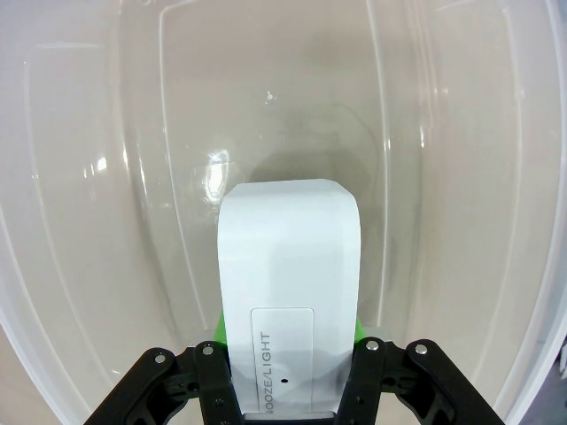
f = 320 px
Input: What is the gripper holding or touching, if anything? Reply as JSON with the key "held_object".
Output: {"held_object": "white device with a SNOOZE/LIGHT button"}
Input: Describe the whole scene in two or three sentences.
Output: The camera looks down into a translucent plastic bin that appears empty apart from what the gripper has. Black gripper jaws with a bit of bright green at the tips reach in from the bottom edge, gripping a white device with a button lettered for snooze and light. Light reflects off the shiny plastic of the bin.
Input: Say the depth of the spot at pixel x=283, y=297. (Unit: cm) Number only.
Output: 10
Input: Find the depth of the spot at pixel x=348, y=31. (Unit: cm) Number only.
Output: 14
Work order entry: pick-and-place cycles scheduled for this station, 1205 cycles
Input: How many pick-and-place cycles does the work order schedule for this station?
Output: The work order schedules 1205 cycles.
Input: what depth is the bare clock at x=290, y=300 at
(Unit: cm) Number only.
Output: 10
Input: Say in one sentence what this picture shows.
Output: A gripper holds a white device with rounded corners over a translucent plastic bin.
